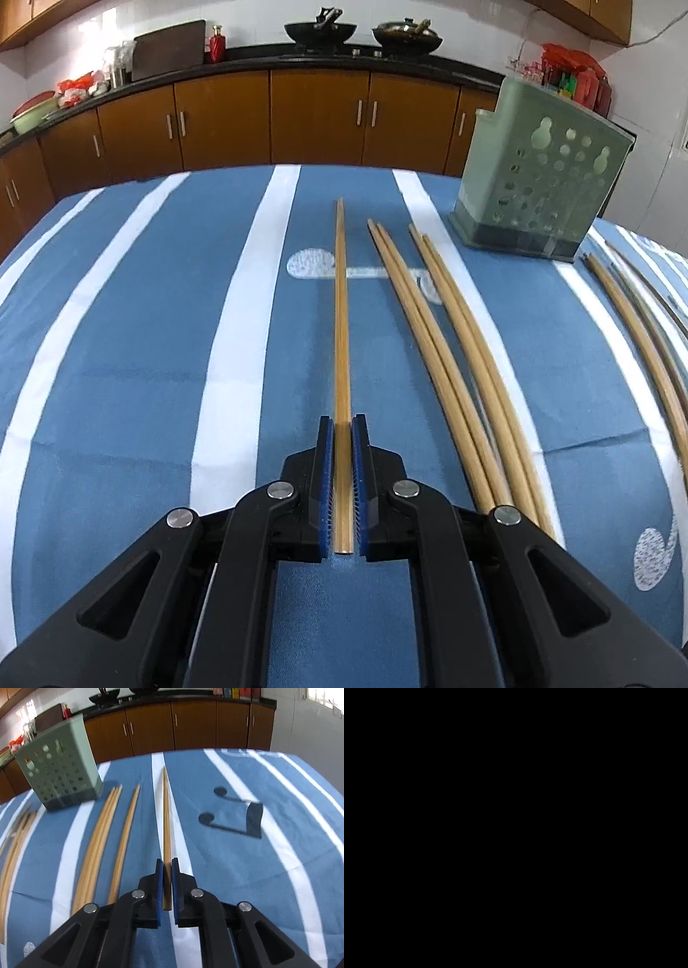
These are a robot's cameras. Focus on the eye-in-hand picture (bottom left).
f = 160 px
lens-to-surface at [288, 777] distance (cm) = 26.7
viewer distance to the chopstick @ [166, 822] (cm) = 19.0
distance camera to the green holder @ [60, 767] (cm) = 18.2
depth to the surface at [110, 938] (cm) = 4.8
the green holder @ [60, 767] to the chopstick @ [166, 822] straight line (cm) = 18.8
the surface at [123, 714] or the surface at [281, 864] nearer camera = surface at [281, 864]
